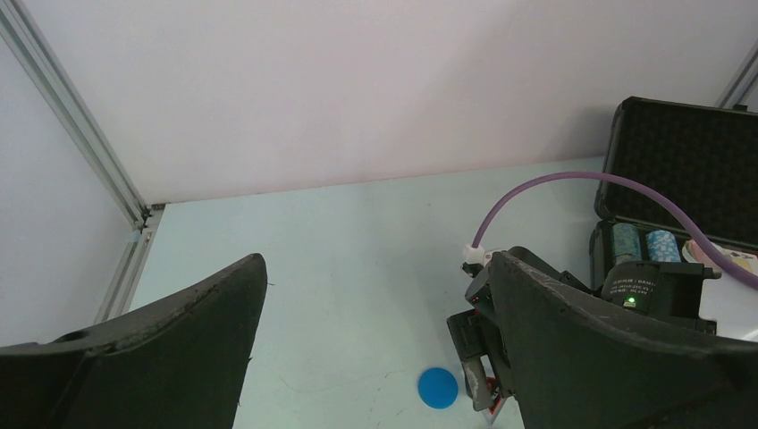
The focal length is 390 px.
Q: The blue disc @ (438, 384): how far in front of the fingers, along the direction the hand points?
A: approximately 0.062 m
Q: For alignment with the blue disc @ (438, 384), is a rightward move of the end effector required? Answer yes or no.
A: yes
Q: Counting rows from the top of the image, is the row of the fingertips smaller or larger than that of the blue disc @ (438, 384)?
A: smaller
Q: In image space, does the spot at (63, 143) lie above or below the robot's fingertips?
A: above
